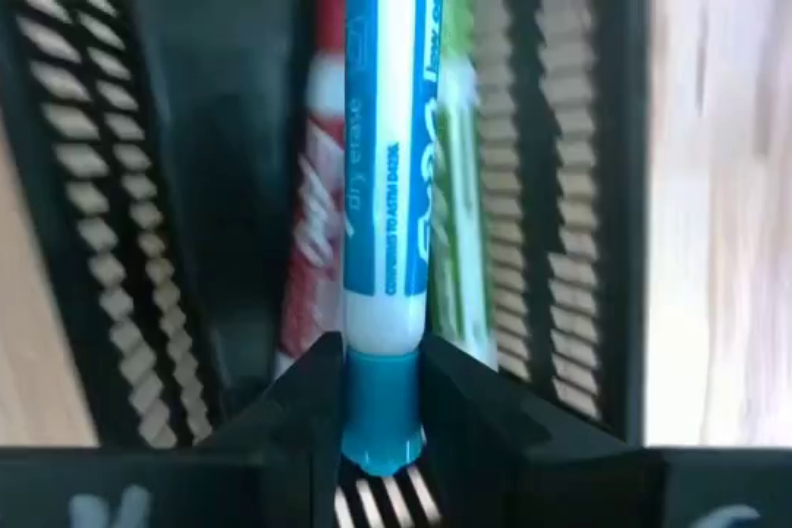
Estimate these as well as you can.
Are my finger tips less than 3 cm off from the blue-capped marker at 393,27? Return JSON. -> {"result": false}
